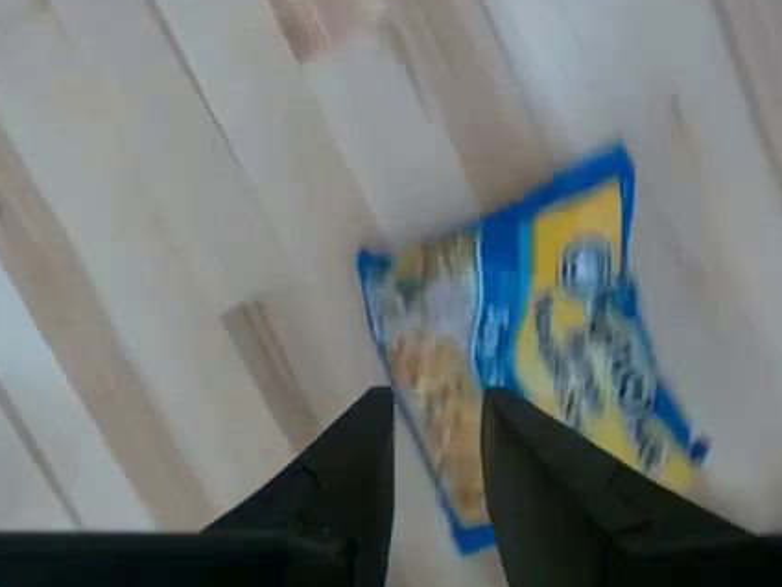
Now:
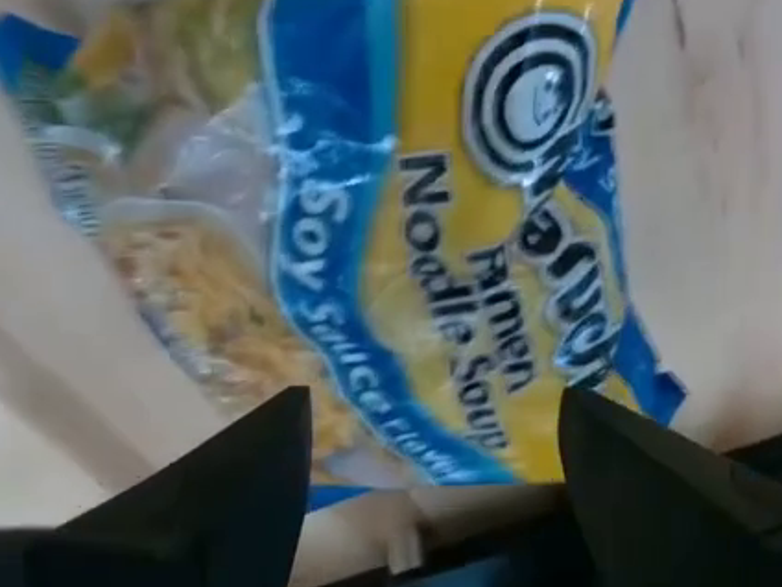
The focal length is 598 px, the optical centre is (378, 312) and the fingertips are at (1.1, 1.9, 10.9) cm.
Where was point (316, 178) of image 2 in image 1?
[495, 305]
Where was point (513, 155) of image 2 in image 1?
[581, 289]
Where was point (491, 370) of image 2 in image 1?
[581, 405]
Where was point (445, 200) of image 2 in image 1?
[552, 311]
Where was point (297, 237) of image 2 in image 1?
[484, 331]
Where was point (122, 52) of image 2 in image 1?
[414, 263]
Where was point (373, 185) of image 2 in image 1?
[520, 307]
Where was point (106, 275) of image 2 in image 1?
[383, 374]
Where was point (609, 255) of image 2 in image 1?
[641, 347]
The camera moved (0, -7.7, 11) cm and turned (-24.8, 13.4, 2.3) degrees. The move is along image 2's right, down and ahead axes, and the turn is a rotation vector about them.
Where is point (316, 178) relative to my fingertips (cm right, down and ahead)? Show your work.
Same point in image 1: (495, 305)
Lens distortion: small
With the camera's turn undone = (495, 305) rotated by (24.8, -13.4, -2.3) degrees = (350, 26)
Parallax in y = 26 − 178 = -152 px
Pixels from centre = 26 − 312 = -286 px
Depth = (focal length × move down − pixels from centre × move ahead) ÷ parallax = (598 × (-7.7) − (-286) × 11) ÷ (-152) = (-4604.6 − (-3146)) ÷ (-152) = -1458.6 ÷ (-152) = 9.6 cm
Right of the camera = (x − centre x) × depth ÷ focal length = (316 − 378) × 9.6 ÷ 598 = -1.0 cm
Down from the camera = (y − centre y) × depth ÷ focal length = (178 − 312) × 9.6 ÷ 598 = -2.2 cm
Offset = (right, down, depth) − fingertips = (-1.0, -2.2, 9.6) − (1.1, 1.9, 10.9) = (-2.1, -4.1, -1.3) cm
Between the fingers? no
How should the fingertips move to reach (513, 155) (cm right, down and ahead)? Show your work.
Same point in image 1: (581, 289)
Lens distortion: small
With the camera's turn undone = (581, 289) rotated by (24.8, -13.4, -2.3) degrees = (440, 9)
Parallax in y = 9 − 155 = -146 px
Pixels from centre = 9 − 312 = -303 px
Depth = (focal length × move down − pixels from centre × move ahead) ÷ parallax = (598 × (-7.7) − (-303) × 11) ÷ (-146) = (-4604.6 − (-3333)) ÷ (-146) = -1271.6 ÷ (-146) = 8.7 cm
Right of the camera = (x − centre x) × depth ÷ focal length = (513 − 378) × 8.7 ÷ 598 = 2.0 cm
Down from the camera = (y − centre y) × depth ÷ focal length = (155 − 312) × 8.7 ÷ 598 = -2.3 cm
Offset = (right, down, depth) − fingertips = (2.0, -2.3, 8.7) − (1.1, 1.9, 10.9) = (0.9, -4.2, -2.2) cm
Between the fingers? no
